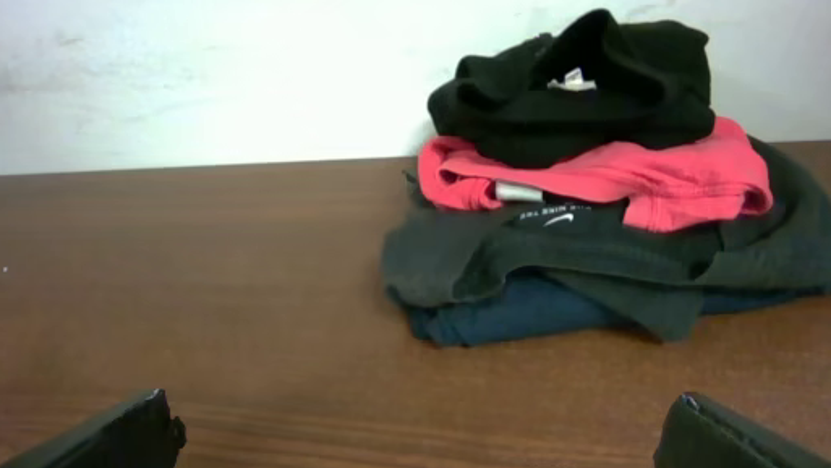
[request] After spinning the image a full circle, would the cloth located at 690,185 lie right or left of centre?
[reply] right
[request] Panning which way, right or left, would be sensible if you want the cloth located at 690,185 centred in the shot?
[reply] right
